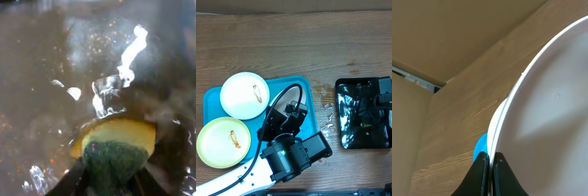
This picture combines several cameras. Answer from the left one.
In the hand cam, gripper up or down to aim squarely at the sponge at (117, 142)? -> up
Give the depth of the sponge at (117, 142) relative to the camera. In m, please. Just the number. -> 0.079
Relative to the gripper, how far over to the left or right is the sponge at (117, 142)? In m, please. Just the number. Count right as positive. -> 0.005
